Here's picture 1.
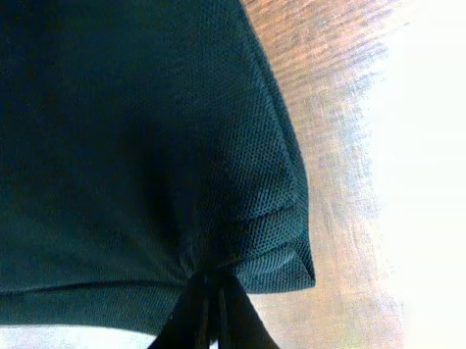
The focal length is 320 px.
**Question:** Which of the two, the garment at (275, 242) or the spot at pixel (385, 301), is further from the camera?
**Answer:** My answer is the spot at pixel (385, 301).

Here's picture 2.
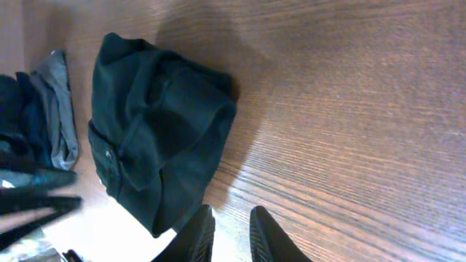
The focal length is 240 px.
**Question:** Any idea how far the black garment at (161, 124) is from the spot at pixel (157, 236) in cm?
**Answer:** Just about 12.8 cm.

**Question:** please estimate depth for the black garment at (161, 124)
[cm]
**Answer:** Close to 24.4 cm.

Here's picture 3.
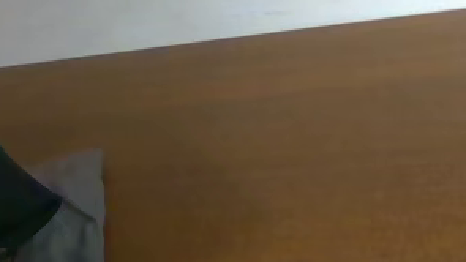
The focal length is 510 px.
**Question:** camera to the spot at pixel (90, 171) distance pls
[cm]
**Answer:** Depth: 41.5 cm.

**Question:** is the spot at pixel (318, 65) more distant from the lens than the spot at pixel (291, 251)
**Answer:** yes

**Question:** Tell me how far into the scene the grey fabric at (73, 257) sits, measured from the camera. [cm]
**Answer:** 34.4 cm.

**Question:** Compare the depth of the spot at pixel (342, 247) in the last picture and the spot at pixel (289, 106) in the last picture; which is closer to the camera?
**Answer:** The closer one is the spot at pixel (342, 247) in the last picture.

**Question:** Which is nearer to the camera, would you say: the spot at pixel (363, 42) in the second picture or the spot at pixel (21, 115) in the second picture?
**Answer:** The closer one is the spot at pixel (363, 42) in the second picture.

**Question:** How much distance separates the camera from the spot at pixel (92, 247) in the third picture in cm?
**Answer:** Roughly 35.2 cm from the viewpoint.

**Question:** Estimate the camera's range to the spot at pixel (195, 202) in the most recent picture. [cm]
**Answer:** It's about 38.2 cm away.

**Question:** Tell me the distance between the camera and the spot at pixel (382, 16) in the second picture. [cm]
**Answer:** Roughly 16.2 cm from the viewpoint.

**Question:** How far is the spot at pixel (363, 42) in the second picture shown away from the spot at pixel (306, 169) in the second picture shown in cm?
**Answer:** roughly 10.7 cm

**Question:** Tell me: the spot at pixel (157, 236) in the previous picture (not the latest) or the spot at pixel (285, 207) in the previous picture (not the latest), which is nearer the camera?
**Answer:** The spot at pixel (285, 207) in the previous picture (not the latest) sits closer.

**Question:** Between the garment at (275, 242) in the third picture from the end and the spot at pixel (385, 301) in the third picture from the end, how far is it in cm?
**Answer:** 5.6 cm or so.

